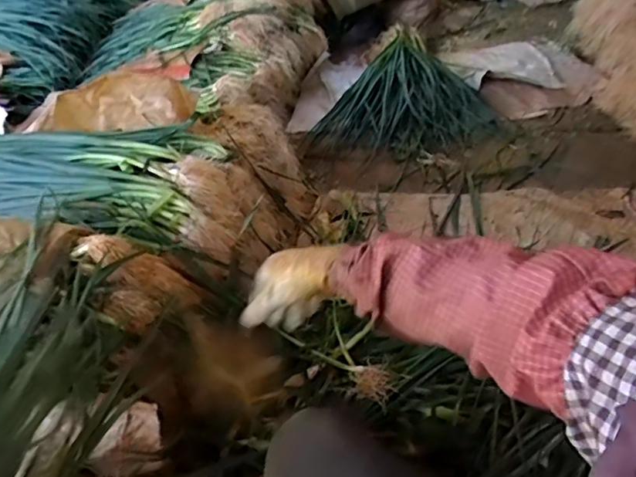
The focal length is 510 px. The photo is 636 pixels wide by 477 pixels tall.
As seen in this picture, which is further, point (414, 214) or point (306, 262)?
point (414, 214)

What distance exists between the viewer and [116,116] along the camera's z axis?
109.6cm

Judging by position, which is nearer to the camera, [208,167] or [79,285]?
[79,285]

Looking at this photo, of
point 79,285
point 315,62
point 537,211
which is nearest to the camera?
point 79,285

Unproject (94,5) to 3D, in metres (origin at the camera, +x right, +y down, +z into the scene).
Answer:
(-0.894, -0.934, 2.052)

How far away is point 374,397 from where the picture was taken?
2.574ft

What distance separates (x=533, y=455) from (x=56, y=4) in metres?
2.217

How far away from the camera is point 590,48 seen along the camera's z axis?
2126 millimetres

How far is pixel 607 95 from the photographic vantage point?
1.744 metres

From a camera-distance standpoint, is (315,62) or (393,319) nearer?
(393,319)

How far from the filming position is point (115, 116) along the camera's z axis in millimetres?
1095

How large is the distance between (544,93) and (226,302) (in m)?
1.493

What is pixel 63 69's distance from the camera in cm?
192.8

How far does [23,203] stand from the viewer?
898mm

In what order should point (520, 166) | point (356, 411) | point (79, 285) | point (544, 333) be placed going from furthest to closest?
point (520, 166)
point (356, 411)
point (79, 285)
point (544, 333)

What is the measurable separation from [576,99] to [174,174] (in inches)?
59.73

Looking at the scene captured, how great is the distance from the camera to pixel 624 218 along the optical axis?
126.8cm

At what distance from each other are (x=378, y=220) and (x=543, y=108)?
860 mm

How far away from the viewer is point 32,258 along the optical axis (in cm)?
71.1

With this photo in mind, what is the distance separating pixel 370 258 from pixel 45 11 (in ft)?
6.723

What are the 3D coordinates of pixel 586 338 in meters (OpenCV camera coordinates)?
(0.166, 0.062, 0.319)

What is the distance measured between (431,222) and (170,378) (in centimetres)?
82.4

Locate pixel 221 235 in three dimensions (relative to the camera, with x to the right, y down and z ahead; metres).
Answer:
(-0.175, -0.006, 0.930)
